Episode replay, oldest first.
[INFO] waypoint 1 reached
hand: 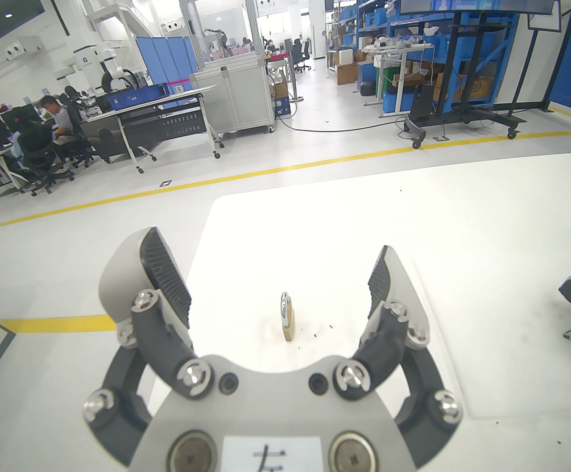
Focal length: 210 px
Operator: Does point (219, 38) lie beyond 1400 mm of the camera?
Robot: yes
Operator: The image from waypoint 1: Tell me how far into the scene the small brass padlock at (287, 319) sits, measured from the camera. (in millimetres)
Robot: 245
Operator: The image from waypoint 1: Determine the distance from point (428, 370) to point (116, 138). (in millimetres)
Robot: 3640
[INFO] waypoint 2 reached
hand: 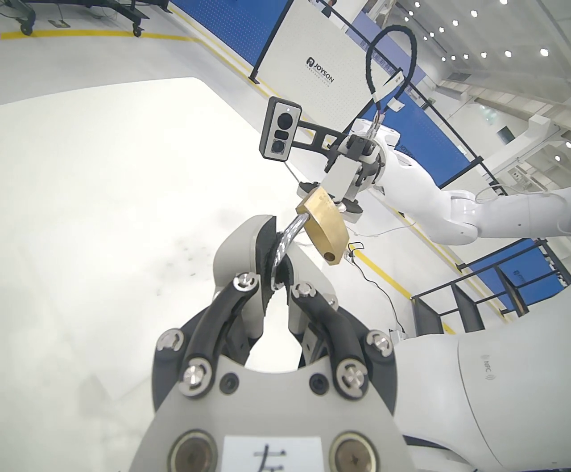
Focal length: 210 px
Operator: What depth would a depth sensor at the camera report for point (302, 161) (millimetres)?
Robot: 2483
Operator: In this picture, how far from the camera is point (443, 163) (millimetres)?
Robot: 2584
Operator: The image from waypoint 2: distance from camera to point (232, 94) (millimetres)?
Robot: 2193
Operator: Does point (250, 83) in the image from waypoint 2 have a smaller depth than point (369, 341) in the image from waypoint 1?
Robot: no
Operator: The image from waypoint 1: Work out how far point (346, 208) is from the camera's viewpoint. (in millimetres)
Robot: 428
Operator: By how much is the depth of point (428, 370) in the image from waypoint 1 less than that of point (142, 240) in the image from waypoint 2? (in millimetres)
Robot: 220
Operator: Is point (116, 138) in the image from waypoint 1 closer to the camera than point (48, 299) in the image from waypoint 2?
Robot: no
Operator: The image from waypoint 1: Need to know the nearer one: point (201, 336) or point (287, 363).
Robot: point (287, 363)
